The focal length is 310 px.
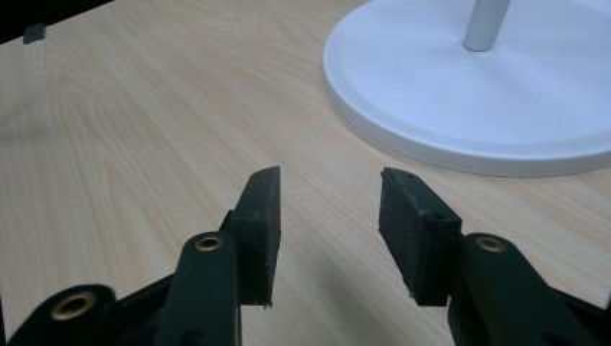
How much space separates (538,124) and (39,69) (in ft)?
1.330

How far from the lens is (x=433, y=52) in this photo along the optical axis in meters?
0.210

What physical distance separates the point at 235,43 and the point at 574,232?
0.267 meters

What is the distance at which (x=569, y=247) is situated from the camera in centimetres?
12.8

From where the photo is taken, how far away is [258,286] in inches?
2.91

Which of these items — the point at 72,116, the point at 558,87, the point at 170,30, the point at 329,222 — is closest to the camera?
the point at 329,222

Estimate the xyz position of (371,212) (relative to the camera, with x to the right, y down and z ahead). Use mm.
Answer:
(32, 19, 150)

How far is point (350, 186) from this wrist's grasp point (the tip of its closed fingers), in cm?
5.2

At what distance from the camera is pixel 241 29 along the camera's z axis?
29.4cm

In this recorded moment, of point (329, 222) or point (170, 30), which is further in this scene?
point (170, 30)

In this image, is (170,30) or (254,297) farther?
(170,30)

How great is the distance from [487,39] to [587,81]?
0.058 meters

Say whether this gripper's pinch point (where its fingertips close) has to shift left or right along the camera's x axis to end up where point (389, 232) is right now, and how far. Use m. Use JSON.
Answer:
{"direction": "right", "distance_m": 0.017}

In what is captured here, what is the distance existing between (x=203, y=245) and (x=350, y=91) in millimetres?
150

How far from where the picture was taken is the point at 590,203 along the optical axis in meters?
0.138

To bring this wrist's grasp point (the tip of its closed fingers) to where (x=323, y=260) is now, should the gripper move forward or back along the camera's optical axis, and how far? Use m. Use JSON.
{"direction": "forward", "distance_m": 0.026}

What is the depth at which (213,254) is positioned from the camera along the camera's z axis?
6.5cm

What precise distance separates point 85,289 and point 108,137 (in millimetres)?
189

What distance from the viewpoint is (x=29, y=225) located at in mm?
174

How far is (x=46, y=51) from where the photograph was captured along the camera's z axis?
324 millimetres

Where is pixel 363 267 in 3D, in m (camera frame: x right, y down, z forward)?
(0.025, 0.041, 0.134)

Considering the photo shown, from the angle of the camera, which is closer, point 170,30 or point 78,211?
point 78,211

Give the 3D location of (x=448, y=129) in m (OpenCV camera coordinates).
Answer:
(0.076, -0.023, 0.164)

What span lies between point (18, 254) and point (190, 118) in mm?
119

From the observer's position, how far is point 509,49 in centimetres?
20.1

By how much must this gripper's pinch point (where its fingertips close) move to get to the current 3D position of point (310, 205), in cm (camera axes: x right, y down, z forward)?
(-0.6, 1.0, 4.5)

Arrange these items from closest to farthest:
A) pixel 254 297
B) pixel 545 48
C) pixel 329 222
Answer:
1. pixel 254 297
2. pixel 329 222
3. pixel 545 48
